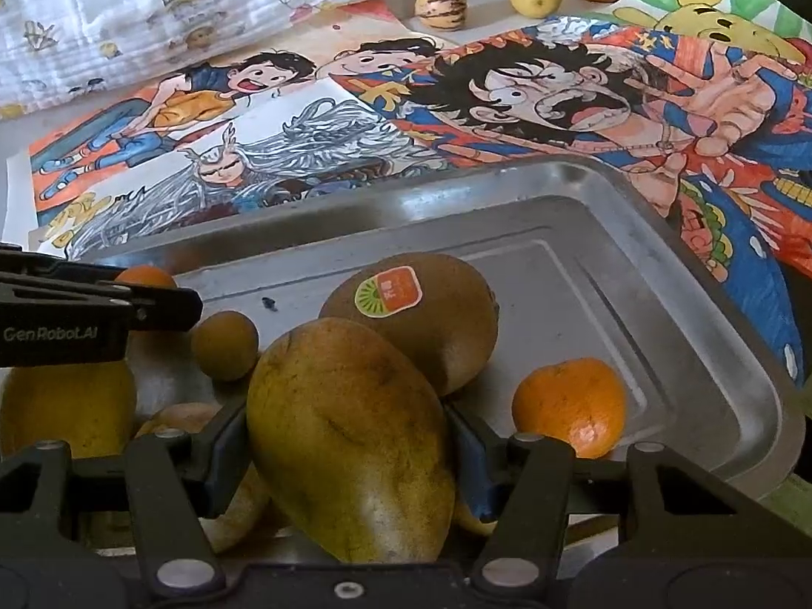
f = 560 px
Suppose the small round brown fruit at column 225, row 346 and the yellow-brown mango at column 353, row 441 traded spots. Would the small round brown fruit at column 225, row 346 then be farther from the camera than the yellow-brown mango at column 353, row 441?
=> no
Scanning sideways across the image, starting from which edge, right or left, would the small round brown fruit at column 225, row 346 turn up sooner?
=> left
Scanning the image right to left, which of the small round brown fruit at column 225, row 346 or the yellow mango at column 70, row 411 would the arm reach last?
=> the yellow mango
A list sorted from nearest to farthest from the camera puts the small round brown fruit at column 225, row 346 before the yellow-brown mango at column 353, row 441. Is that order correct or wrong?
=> wrong
